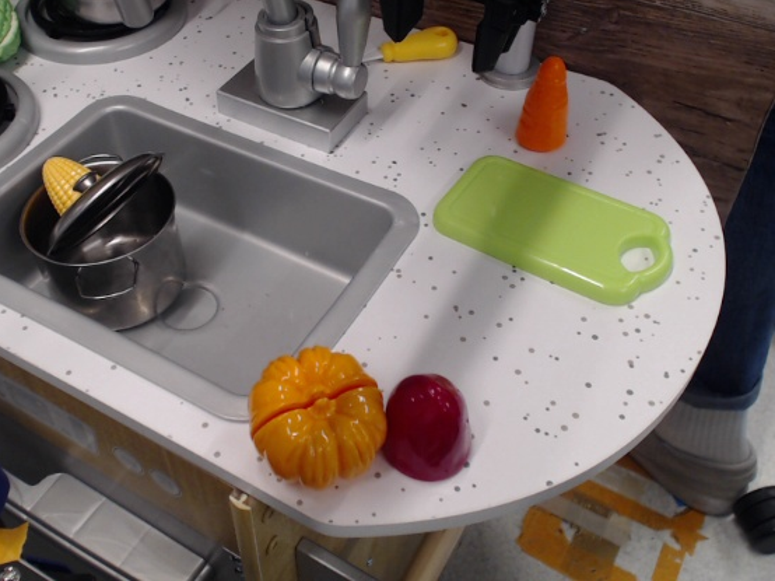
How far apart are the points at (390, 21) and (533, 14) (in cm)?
8.4
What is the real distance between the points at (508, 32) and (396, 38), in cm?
7.2
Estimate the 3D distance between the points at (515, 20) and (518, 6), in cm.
0.8
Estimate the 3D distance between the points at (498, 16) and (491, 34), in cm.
1.2
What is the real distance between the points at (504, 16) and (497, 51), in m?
0.023
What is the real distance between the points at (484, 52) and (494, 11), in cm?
2.7
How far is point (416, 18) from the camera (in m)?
0.498
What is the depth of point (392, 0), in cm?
46.7
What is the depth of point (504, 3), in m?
0.428
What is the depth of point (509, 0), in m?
0.427
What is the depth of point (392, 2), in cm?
46.8
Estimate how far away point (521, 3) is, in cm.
43.3
